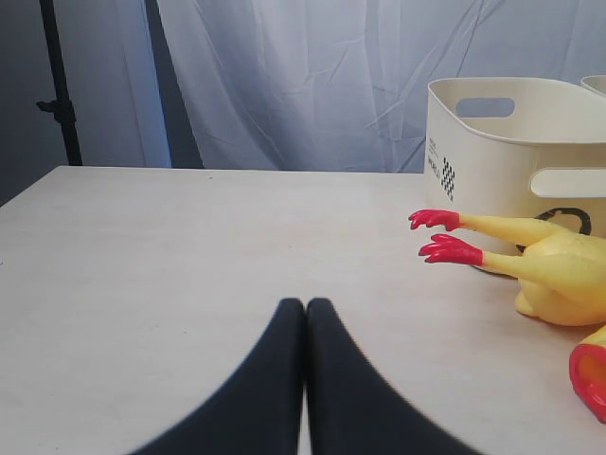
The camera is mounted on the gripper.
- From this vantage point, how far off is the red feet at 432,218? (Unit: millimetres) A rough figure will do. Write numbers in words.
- three hundred ninety millimetres
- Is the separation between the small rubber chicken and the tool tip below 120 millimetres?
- no
